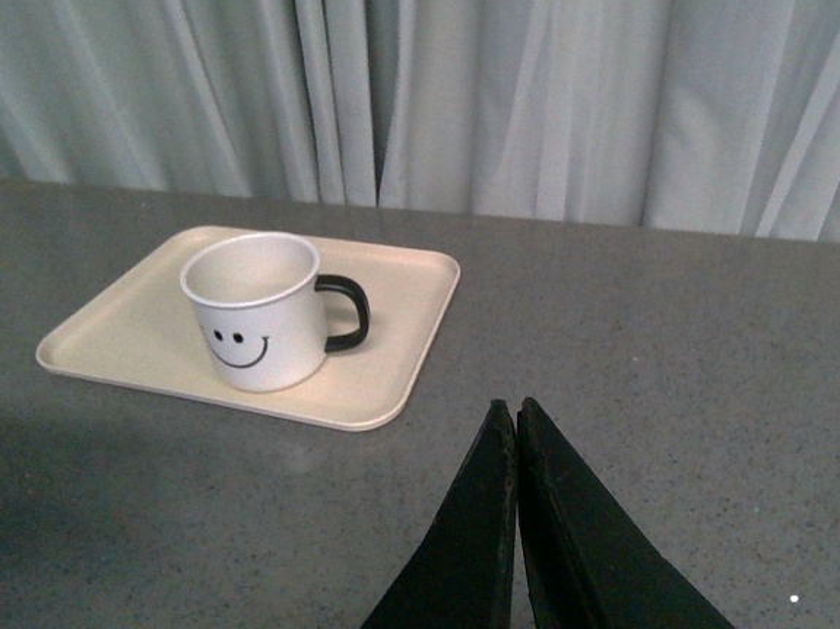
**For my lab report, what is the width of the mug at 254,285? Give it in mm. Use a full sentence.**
From the image, the width of the mug at 254,285 is estimated at 102 mm.

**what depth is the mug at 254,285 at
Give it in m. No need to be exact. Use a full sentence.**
The mug at 254,285 sits 0.46 m from the camera.

